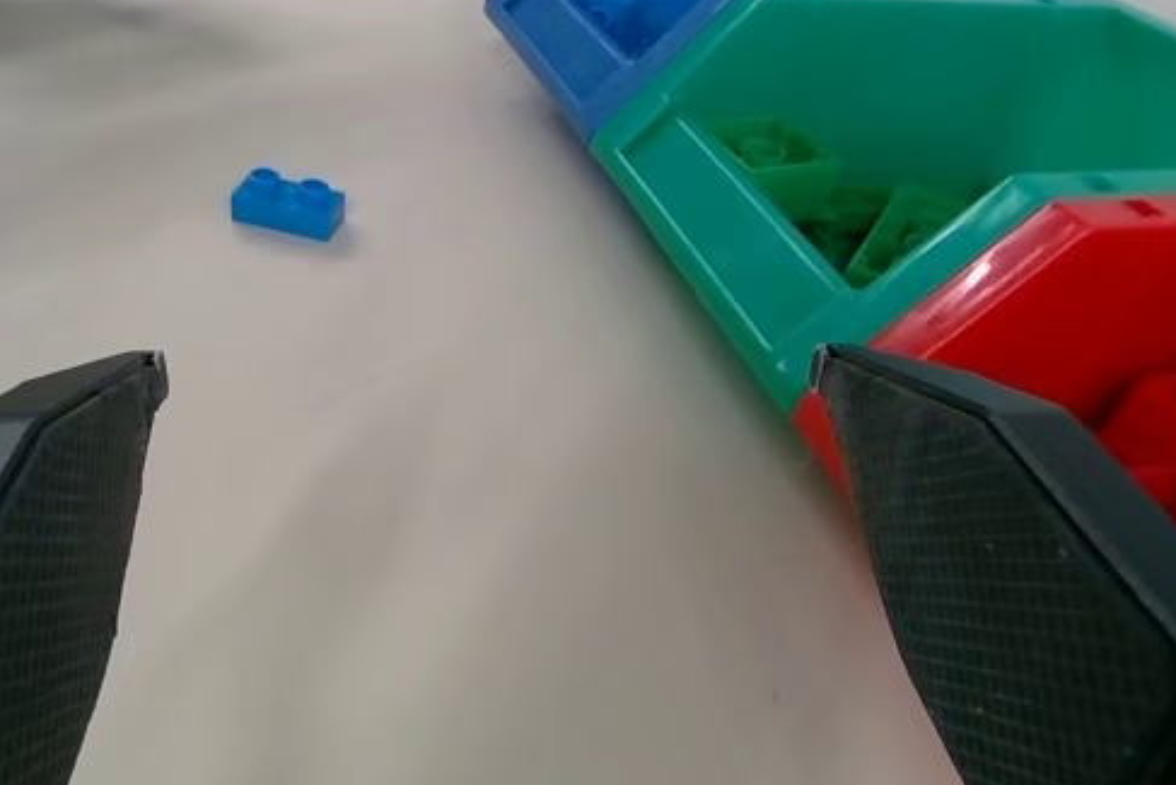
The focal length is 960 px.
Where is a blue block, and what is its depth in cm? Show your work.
Pixel: (274, 204)
Opposite edges: (236, 191), (344, 216)
Apparent size = √((344 - 236)² + (216 - 191)²) = 111 px
Actual size ≈ 3.3 cm
Depth = focal length · actual size / apparent size = 960 · 3.3 / 111 = 28.5 cm
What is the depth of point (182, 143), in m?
0.32
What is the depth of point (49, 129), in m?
0.31
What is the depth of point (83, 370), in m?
0.09
